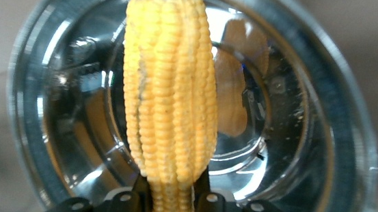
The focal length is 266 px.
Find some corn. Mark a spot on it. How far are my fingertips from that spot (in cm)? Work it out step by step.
Where the fingertips would meet: at (177, 178), depth ~ 16.4 cm
Corn: at (171, 109), depth ~ 12.8 cm
Ahead = object depth - fingertip depth = 12.8 - 16.4 = -3.6 cm
Right of the fingertips ~ 0.0 cm
Down from the fingertips ~ -4.7 cm
Straight-line distance = sqrt(ahead**2 + right**2 + down**2) = sqrt((-3.6)**2 + 0.0**2 + (-4.7)**2) = 5.9 cm
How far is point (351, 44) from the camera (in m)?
0.227
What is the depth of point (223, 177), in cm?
23.7
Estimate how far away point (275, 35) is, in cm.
16.7
